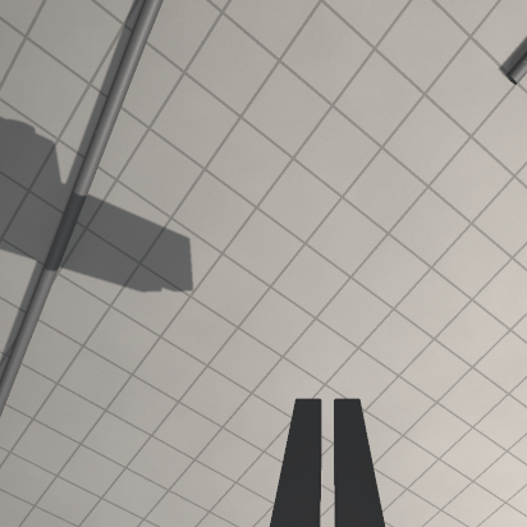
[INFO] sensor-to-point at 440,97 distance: 15.2 cm
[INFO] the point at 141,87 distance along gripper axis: 5.8 cm
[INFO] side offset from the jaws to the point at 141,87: 5.7 cm to the left
